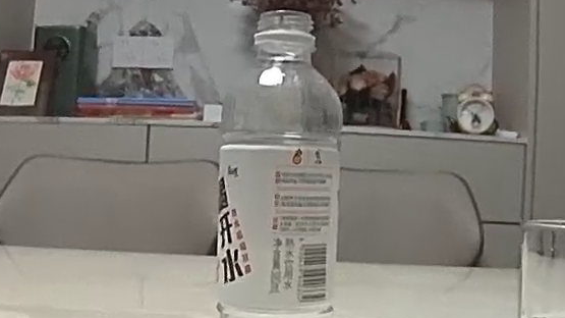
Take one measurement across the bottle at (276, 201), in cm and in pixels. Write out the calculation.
Real size ~ 5.5 cm
Opposite edges: (218, 199), (337, 204)
Size in pixels = sqrt((337 - 218)**2 + (204 - 199)**2) = 119 px
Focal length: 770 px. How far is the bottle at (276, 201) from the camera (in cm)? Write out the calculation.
Distance from the camera = focal length * real size / size in pixels = 770 * 5.5 / 119 = 35.6 cm
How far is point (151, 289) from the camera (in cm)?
64.4
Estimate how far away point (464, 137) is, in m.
1.643
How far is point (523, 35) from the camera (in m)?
1.683
